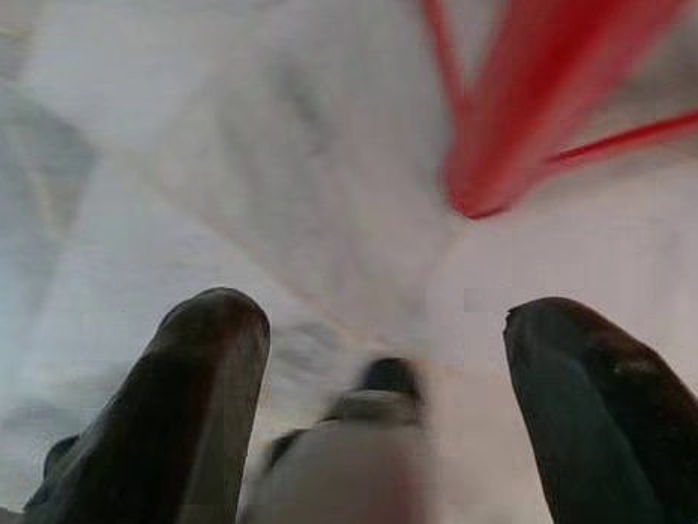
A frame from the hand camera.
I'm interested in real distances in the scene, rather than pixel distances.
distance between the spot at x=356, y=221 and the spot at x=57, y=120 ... 14.1 inches.
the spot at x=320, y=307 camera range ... 25.6 inches.
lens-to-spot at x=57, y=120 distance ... 27.4 inches.
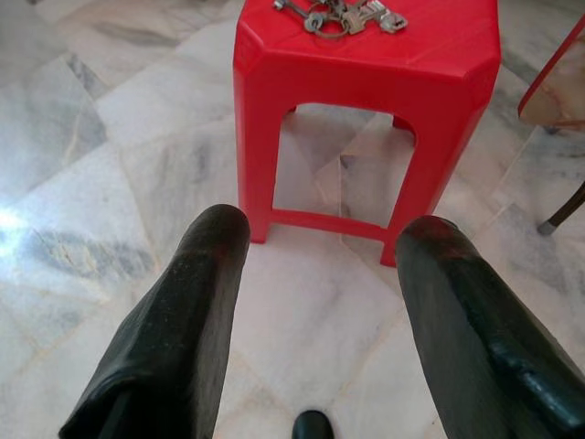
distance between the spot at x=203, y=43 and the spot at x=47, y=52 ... 16.3 inches.
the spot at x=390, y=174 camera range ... 32.6 inches.
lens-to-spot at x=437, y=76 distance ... 13.7 inches.
